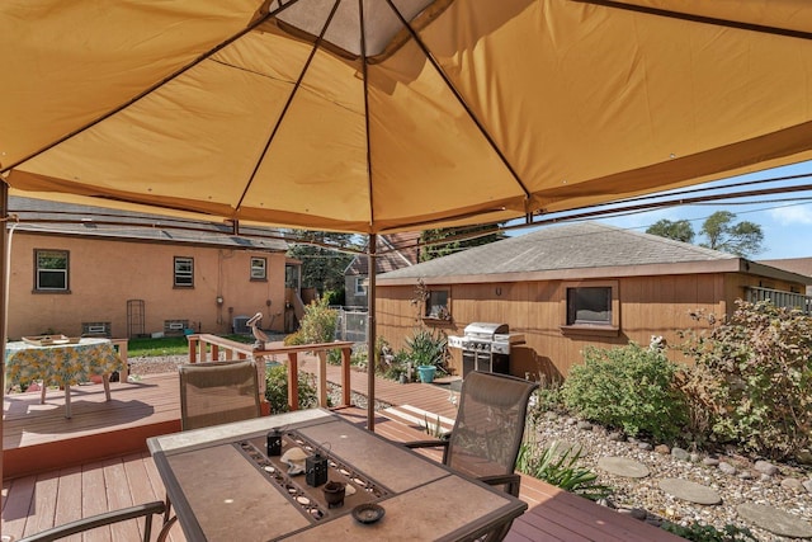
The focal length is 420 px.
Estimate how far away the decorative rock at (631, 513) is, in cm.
364.3
